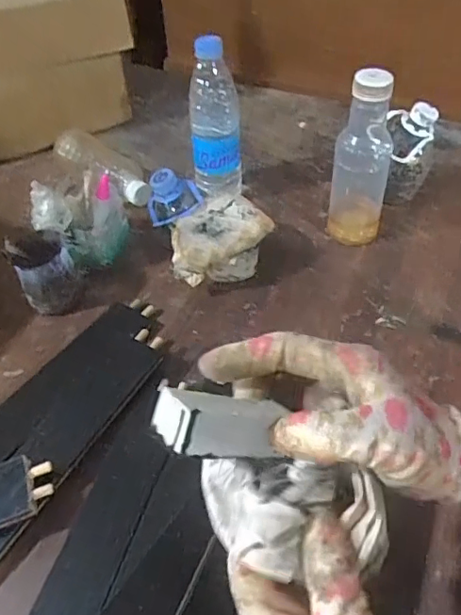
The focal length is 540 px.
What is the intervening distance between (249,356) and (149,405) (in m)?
0.268

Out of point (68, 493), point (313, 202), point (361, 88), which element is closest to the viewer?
point (68, 493)

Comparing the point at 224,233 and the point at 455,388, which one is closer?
the point at 455,388

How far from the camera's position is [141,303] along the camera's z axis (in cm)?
61.5

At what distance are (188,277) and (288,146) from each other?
318 millimetres

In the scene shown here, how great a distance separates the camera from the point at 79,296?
2.095 feet

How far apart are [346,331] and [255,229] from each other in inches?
5.99

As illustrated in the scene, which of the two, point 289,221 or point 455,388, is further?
point 289,221

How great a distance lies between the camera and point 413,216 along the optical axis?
0.695 metres

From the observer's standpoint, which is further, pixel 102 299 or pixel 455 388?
pixel 102 299

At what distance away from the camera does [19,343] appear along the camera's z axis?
1.961ft

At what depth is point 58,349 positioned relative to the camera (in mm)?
586

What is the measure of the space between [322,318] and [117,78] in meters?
0.528

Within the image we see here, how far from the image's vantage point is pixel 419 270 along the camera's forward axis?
63.3cm

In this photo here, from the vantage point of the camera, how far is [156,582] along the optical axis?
1.330 ft

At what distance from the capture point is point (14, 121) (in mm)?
858

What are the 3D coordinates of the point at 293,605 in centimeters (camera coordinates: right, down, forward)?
(3.0, 14.3, 26.0)

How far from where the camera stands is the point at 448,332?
57.5 cm

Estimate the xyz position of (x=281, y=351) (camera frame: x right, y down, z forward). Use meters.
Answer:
(0.027, 0.023, 0.279)

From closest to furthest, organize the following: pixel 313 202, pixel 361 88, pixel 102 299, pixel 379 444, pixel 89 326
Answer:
pixel 379 444 → pixel 361 88 → pixel 89 326 → pixel 102 299 → pixel 313 202

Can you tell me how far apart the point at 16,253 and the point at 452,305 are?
19.10 inches

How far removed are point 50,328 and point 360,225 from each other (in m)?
0.394

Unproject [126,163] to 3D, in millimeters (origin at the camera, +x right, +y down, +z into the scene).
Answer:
(-148, -207, 764)
